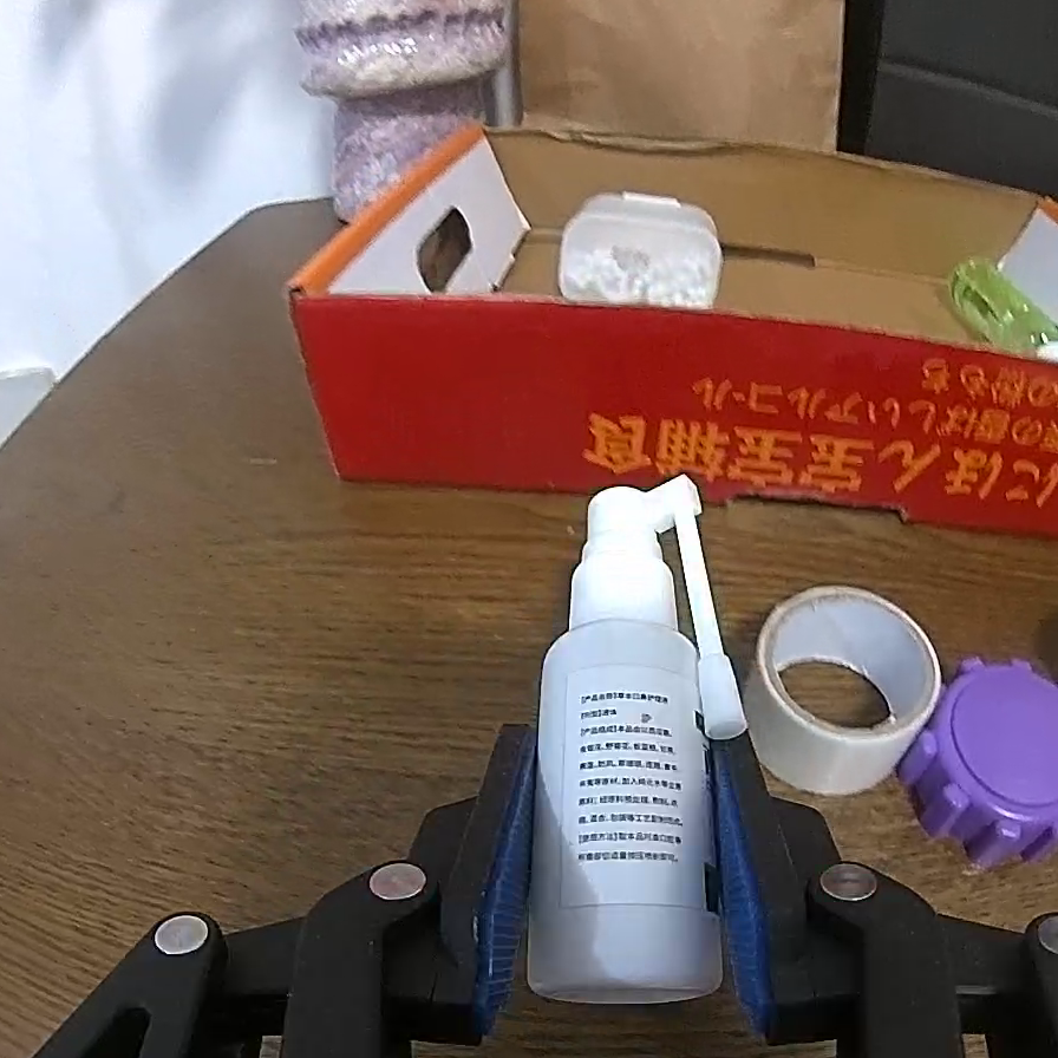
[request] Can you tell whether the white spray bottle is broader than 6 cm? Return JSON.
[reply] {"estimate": false}
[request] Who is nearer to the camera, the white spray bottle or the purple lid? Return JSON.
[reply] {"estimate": "white spray bottle"}
